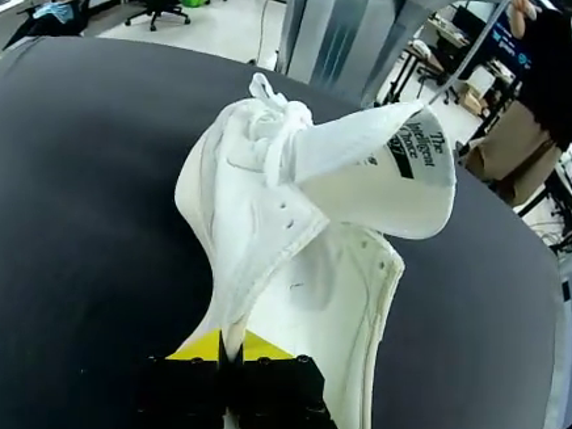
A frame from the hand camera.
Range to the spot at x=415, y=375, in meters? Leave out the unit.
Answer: 0.225
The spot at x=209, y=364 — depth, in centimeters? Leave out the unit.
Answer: 8.2
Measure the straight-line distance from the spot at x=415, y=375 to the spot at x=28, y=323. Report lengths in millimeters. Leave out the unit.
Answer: 371
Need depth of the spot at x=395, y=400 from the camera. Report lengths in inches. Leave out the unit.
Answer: 8.1
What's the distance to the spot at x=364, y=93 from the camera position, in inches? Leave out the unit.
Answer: 30.1
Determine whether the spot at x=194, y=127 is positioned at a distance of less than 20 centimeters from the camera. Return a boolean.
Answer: false
